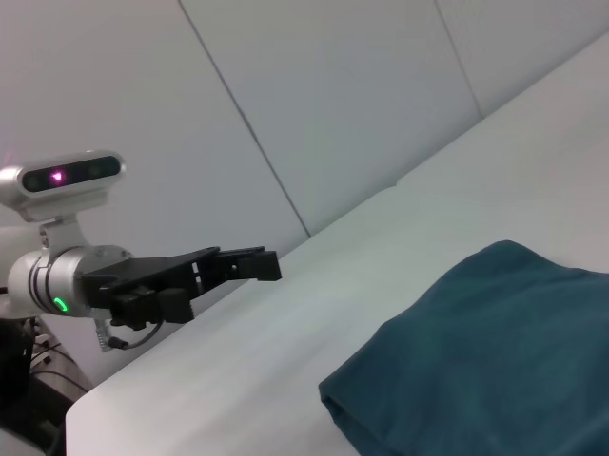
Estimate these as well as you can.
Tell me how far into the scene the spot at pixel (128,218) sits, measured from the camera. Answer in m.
roughly 0.846 metres
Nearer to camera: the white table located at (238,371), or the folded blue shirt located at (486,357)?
the folded blue shirt
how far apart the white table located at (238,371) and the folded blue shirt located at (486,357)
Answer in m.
roughly 0.305 metres
